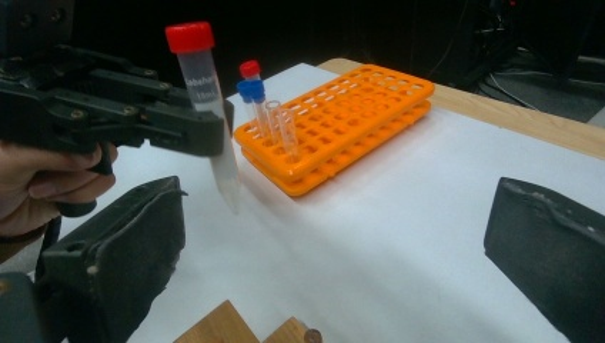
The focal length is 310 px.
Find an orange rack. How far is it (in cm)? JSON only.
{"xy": [341, 122], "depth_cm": 35.9}
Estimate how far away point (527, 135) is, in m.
0.394
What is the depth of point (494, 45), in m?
1.609
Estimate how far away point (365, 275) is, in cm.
26.2
